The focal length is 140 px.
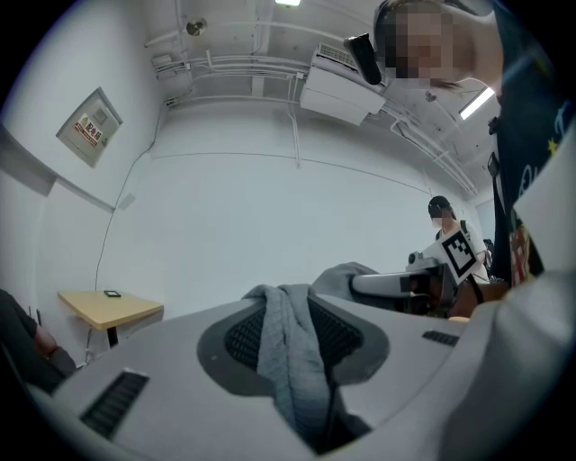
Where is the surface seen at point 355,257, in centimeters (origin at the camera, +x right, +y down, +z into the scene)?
(59.1, 23.6, 111.6)

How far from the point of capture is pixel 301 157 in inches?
49.29

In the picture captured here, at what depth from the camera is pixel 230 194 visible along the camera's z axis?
1053 millimetres

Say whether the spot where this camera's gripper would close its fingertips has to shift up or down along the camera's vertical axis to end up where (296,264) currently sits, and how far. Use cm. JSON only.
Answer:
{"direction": "down", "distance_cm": 20.7}

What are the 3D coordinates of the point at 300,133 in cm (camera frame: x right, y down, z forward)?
(13.5, -108.4, 132.7)

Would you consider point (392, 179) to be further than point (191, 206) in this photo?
Yes

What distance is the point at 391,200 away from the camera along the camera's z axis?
4.429ft

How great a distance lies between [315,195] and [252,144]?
2.672 feet

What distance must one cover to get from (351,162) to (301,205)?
0.841m

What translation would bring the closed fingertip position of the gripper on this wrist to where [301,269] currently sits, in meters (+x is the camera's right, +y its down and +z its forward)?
(0.092, 0.250, 0.909)

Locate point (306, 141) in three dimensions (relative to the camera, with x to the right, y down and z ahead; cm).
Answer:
(20.0, -96.4, 131.3)

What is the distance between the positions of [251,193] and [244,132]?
0.754 m

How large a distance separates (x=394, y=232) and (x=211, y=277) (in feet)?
5.888

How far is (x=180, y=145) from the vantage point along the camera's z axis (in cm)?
107.5

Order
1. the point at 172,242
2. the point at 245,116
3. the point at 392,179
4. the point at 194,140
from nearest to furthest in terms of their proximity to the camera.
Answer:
the point at 172,242 < the point at 194,140 < the point at 245,116 < the point at 392,179

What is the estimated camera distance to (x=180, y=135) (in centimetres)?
109.8

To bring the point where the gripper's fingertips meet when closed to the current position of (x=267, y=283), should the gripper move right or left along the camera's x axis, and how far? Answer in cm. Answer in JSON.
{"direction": "left", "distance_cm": 15.7}

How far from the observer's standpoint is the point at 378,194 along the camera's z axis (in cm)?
132.5

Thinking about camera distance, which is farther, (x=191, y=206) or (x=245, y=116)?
(x=245, y=116)

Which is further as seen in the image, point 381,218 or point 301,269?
point 381,218

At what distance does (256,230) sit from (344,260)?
77.0 centimetres

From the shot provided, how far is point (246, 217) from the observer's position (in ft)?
3.395

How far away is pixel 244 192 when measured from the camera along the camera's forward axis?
1.078 metres

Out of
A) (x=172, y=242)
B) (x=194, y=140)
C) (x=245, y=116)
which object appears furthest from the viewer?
(x=245, y=116)

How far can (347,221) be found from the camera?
1177mm

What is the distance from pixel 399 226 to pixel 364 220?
522 millimetres

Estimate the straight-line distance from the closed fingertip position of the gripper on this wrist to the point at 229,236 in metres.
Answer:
0.983
